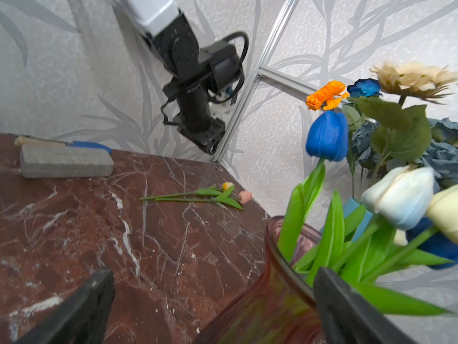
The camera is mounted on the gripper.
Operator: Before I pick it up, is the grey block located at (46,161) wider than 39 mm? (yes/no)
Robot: yes
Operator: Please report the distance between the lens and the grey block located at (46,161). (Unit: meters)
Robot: around 0.410 m
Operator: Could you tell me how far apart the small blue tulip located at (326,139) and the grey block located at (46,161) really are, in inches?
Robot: around 18.6 in
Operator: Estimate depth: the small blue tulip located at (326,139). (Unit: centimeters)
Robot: around 18.7 cm
